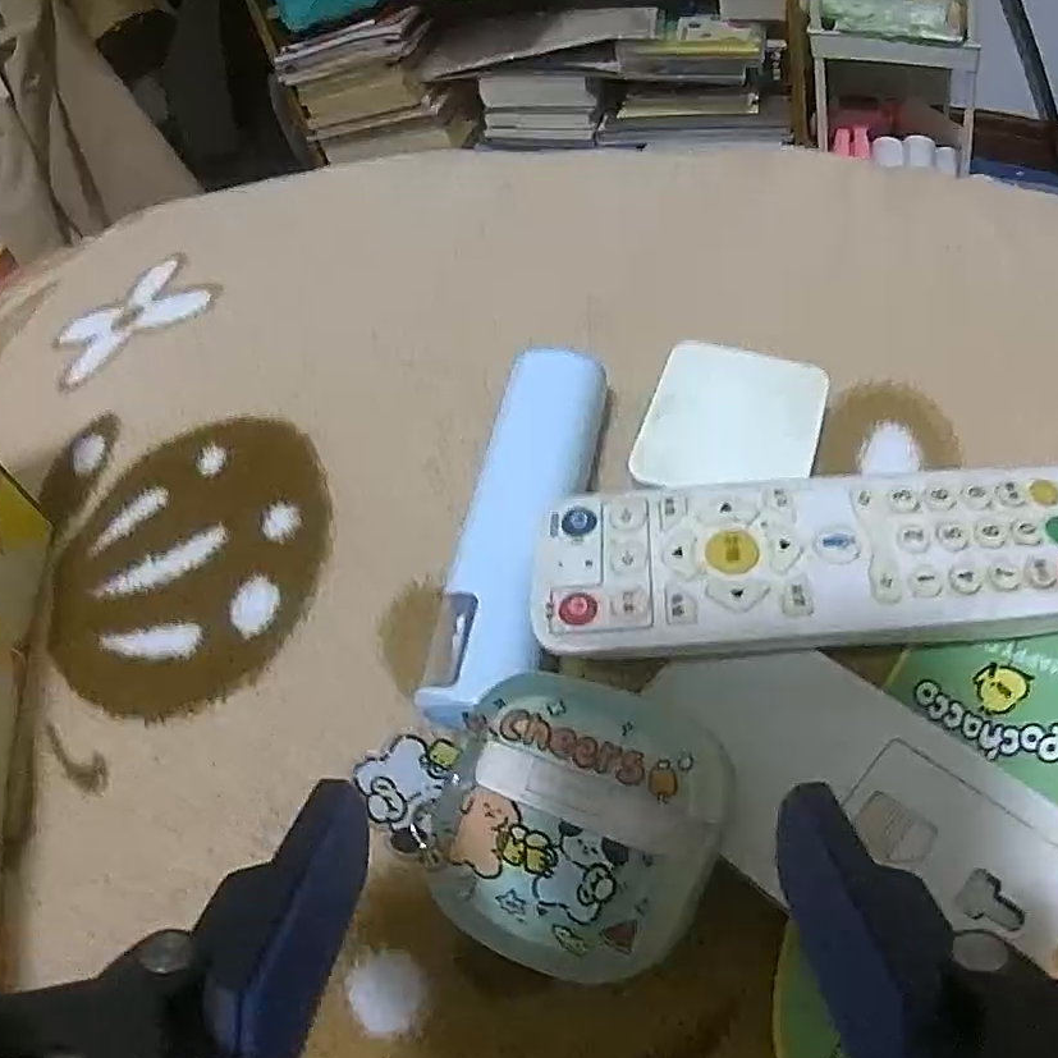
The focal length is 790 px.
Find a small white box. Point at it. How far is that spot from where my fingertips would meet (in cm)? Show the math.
Where the fingertips would meet: pixel (576, 810), depth ≈ 12.9 cm
Small white box: pixel (729, 416), depth ≈ 19.7 cm
Ahead = object depth - fingertip depth = 19.7 - 12.9 = 6.8 cm
Right of the fingertips ≈ 4.0 cm
Down from the fingertips ≈ -8.2 cm
Straight-line distance = √(ahead² + right² + down²) = √(6.8² + 4.0² + (-8.2)²) = 11.4 cm
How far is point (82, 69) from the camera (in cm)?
72.0
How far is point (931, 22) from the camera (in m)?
0.616
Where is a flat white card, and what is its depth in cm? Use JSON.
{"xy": [883, 806], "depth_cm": 14.1}
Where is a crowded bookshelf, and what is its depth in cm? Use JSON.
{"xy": [525, 0], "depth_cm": 78.9}
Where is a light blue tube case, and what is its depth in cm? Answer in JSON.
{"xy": [525, 512], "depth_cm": 19.1}
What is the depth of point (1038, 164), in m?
0.925
